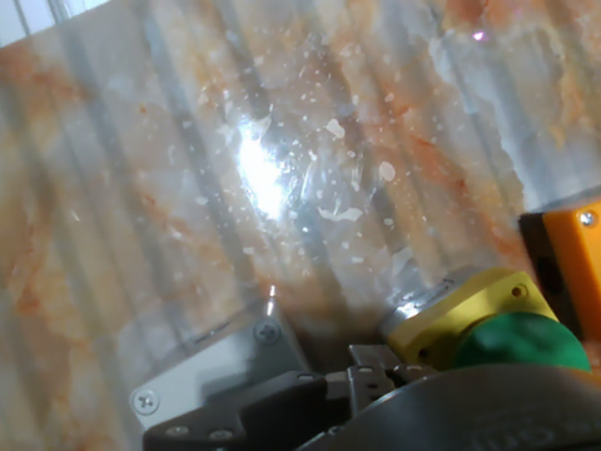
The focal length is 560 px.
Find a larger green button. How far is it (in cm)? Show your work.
Pixel: (518, 337)
Opposite edges: (464, 338), (579, 342)
Span in the image = sqrt((579 - 464)^2 + (342 - 338)^2) = 115 px
Real span ≈ 4.9 cm
Distance from the camera = focal length * real span / span in the image = 560 * 4.9 / 115 = 23.9 cm
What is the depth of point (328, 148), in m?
0.331
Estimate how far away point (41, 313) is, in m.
0.329
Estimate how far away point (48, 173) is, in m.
0.331
